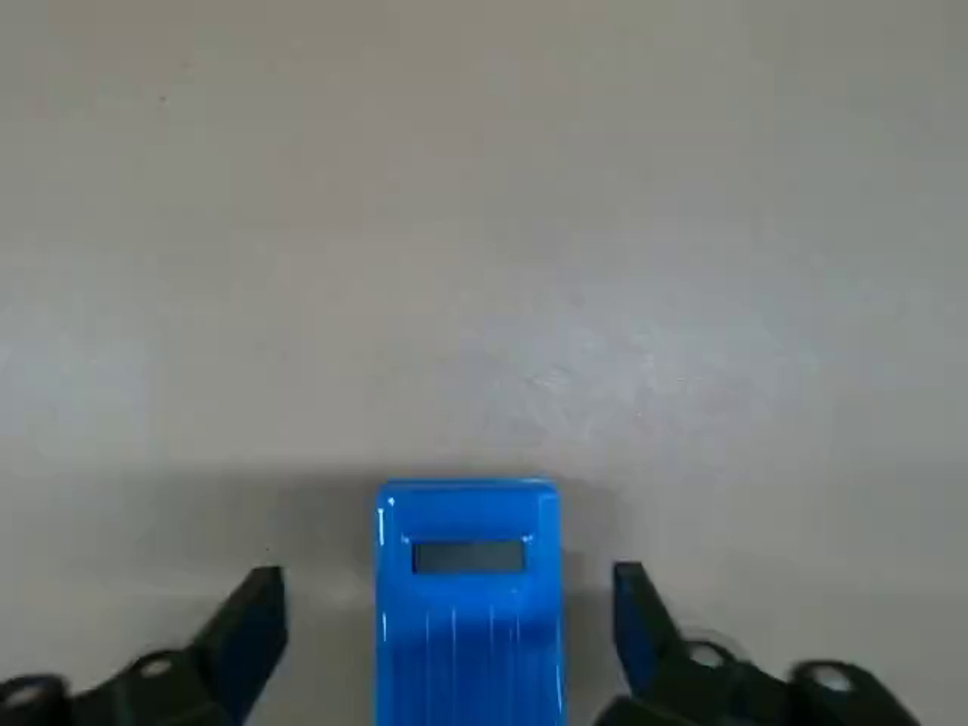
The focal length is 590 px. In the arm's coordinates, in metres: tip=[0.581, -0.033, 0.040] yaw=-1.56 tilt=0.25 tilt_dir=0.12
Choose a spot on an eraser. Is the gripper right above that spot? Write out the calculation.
Eraser: pixel (471, 605)
Going straight down, the gripper lands at: (453, 570)
Error right in the picture: about 0.005 m
Error up in the picture: about -0.009 m
Picture right, in the arm's axes = (cos(yaw), sin(yaw)) = (cos(-1.56), sin(-1.56)) = (0.011, -1.000)
Picture up, in the arm's axes = (-sin(yaw), cos(yaw)) = (1.000, 0.011)
Move = error right * picture right + error up * picture up = 0.005 * (0.011, -1.000) + (-0.009) * (1.000, 0.011) = (-0.009, -0.005) m
Goal = tip + move = (0.581, -0.033) + (-0.009, -0.005) = (0.572, -0.038) m
Distance to move = sqrt((-0.009)^2 + (-0.005)^2) = 0.010 m
Lined up (within 0.02 m)? 0.010 < 0.02, so yes
